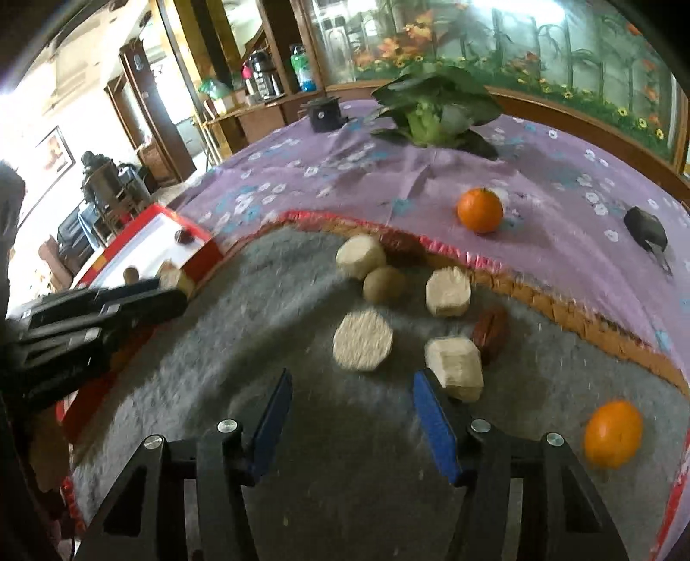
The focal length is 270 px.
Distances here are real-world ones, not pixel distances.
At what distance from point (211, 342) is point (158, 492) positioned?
5.04 inches

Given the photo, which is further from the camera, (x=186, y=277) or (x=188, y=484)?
(x=186, y=277)

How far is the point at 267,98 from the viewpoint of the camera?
1220 millimetres

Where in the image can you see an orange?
(612, 433)

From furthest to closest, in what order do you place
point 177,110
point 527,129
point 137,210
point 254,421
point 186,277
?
1. point 177,110
2. point 137,210
3. point 527,129
4. point 186,277
5. point 254,421

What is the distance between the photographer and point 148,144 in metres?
2.46

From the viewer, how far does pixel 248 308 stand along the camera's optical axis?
0.17 meters

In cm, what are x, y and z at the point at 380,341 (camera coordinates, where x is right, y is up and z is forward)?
(1.5, -1.6, 12.1)

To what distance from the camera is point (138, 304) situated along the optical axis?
106 mm

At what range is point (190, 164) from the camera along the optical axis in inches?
110.16

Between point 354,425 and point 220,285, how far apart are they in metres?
0.15

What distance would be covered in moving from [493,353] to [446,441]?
0.196ft

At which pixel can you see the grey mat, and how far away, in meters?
(302,431), 0.118 meters

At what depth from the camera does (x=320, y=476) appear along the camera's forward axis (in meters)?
0.10

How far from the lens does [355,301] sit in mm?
156

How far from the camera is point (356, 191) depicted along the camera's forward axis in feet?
0.78

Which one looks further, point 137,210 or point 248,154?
point 137,210

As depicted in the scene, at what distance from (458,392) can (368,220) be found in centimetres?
14.5

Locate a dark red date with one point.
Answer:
(490,329)

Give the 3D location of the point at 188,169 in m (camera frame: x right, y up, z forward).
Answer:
(-2.181, 1.883, 2.808)

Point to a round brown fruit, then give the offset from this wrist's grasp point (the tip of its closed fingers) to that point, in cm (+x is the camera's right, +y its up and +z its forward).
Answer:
(384, 283), offset (1.8, 4.9, 0.9)
